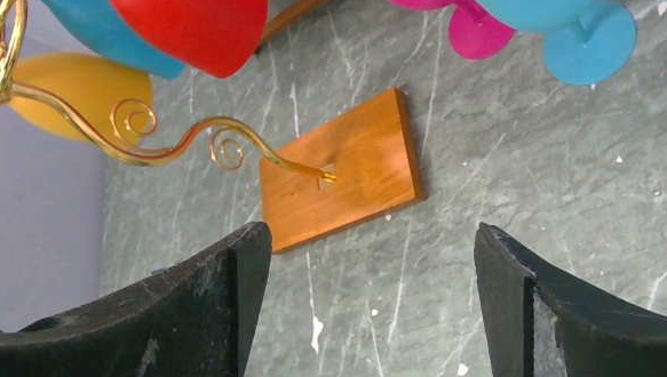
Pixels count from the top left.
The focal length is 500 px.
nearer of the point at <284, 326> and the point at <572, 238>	the point at <572, 238>
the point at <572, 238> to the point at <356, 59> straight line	313 mm
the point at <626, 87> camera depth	359 mm
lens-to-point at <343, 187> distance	519 mm
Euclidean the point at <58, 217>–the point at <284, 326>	533 mm
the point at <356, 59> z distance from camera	565 mm
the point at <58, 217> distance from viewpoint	900 mm
